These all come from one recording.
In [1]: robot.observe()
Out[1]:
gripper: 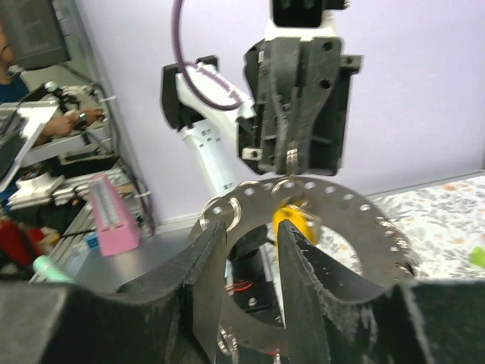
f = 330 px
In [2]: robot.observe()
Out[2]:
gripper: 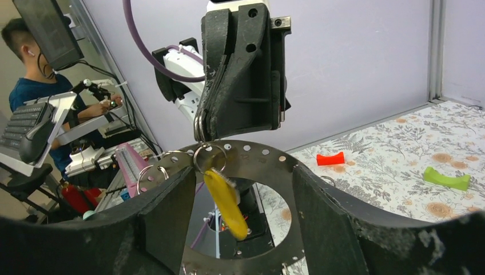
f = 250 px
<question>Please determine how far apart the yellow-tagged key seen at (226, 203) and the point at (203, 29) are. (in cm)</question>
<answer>The distance is about 14.7 cm.</answer>
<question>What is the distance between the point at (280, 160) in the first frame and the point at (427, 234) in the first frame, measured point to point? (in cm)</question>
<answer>About 65.0 cm apart.</answer>
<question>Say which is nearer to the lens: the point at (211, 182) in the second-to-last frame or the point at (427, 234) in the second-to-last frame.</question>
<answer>The nearer one is the point at (211, 182) in the second-to-last frame.</answer>
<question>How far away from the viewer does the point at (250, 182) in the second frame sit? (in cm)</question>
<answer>The camera is 57.6 cm from the point at (250, 182) in the second frame.</answer>
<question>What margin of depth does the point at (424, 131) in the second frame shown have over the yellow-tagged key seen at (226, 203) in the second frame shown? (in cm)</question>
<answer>57.3 cm behind.</answer>
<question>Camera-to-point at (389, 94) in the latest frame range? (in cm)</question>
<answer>I'd say 89.6 cm.</answer>
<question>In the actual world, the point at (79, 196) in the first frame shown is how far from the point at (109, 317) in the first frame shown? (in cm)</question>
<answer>Estimated: 142.1 cm.</answer>
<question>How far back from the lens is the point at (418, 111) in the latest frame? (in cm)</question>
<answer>82.0 cm.</answer>
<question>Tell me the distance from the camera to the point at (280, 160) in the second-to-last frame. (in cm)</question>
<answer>Its depth is about 18.1 cm.</answer>
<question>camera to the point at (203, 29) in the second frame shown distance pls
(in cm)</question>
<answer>Looks like 20.8 cm.</answer>
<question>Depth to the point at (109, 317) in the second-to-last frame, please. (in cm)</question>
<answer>Somewhere near 4.3 cm.</answer>
